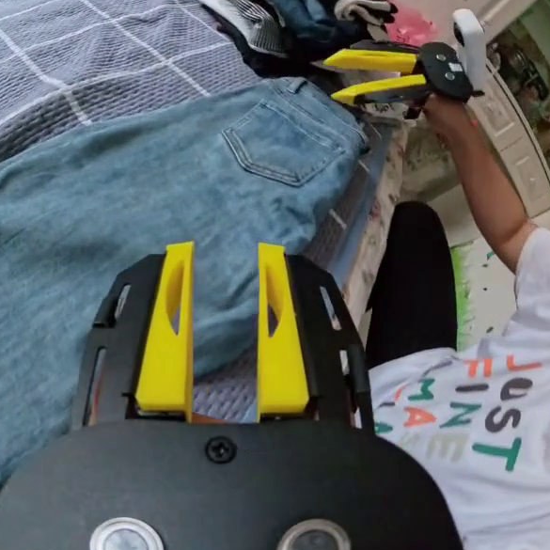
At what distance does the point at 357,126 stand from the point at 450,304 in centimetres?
35.8

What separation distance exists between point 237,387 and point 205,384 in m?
0.031

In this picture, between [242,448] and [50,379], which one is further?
[50,379]

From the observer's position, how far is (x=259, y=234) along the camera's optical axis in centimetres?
24.1

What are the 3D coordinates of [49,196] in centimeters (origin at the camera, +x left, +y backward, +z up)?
(18.3, -15.7, 6.2)

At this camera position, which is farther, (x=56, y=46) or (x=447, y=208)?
(x=447, y=208)

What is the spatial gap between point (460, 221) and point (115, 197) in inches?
69.51

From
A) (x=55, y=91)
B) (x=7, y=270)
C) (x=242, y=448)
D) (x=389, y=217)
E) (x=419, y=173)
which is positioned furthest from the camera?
(x=419, y=173)

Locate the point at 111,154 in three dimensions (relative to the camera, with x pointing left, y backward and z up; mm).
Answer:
(150, -198, 112)

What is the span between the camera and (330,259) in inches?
13.38

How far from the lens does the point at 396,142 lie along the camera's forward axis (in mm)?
616

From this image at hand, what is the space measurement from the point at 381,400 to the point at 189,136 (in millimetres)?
444

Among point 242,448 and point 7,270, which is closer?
point 242,448

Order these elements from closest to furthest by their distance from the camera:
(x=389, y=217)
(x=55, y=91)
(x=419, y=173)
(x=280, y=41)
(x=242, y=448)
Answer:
(x=242, y=448) < (x=55, y=91) < (x=280, y=41) < (x=389, y=217) < (x=419, y=173)

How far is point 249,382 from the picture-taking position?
23.5cm

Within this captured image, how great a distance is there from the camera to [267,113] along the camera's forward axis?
0.302 m

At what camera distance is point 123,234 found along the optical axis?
0.188 m

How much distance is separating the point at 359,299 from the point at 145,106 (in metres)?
0.385

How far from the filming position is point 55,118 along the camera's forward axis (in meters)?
0.177

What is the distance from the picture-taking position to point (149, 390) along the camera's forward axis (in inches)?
2.47

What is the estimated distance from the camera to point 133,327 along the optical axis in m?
0.075

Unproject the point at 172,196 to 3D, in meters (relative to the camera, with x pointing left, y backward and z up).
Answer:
(0.091, -0.219, 0.070)

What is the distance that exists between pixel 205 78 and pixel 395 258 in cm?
42.7
